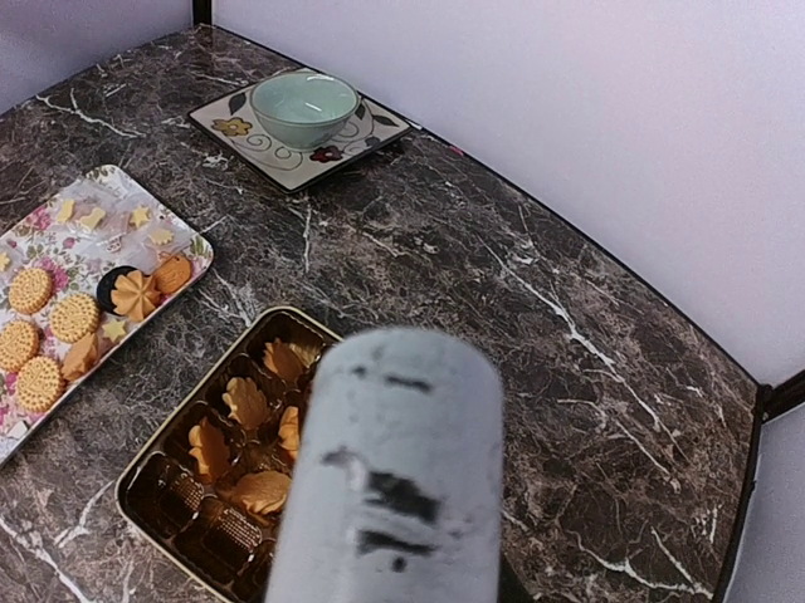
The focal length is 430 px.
If you had to nudge the round cookie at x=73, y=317 into the gripper's reach, which direction, left or right, in the camera frame would you nudge it?
A) right
B) left
A

If the robot grabbed at the view's centre and missed the round cookie, which way should the next attempt move, right or left?
A) left
B) right
A

